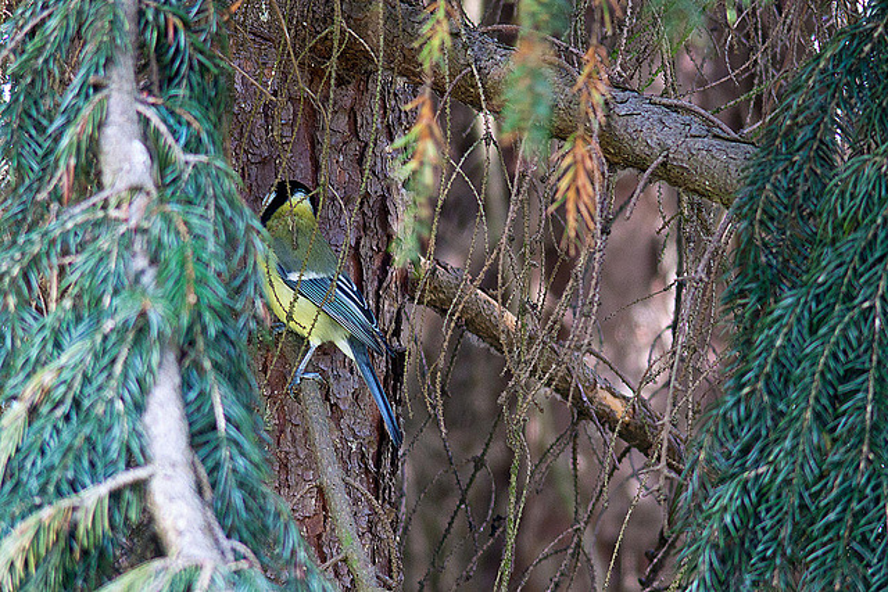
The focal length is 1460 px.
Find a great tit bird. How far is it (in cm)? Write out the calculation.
Pixel: (319, 291)
Edges: (269, 194), (397, 447)
Apparent size = √((397 - 269)² + (447 - 194)²) = 284 px
Actual size ≈ 13.2 cm
Distance from the camera = focal length × actual size / apparent size = 1460 × 13.2 / 284 = 67.9 cm
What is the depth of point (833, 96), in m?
0.444
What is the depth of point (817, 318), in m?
0.427
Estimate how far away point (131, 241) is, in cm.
39.4
